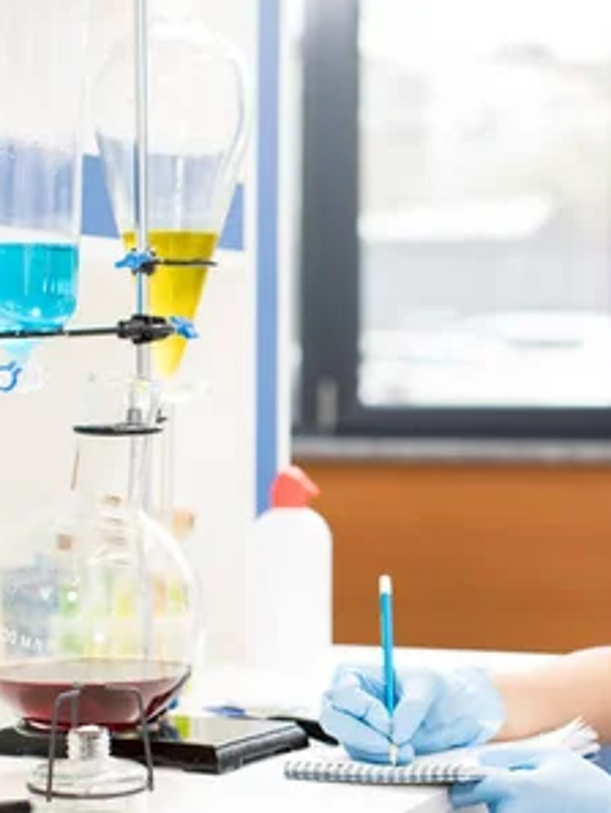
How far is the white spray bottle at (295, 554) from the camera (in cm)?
191.4
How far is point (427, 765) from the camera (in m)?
1.362
